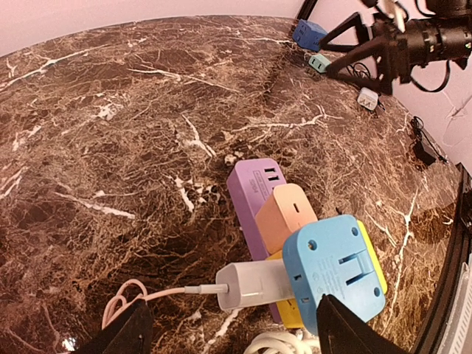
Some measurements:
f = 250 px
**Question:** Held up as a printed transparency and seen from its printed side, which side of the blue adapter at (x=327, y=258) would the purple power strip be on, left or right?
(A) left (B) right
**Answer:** A

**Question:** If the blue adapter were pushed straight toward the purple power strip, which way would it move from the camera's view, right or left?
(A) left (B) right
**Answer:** A

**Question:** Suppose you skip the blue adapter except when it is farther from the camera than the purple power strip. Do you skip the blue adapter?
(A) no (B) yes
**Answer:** B

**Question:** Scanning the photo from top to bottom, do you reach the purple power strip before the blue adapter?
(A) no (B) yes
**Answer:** B

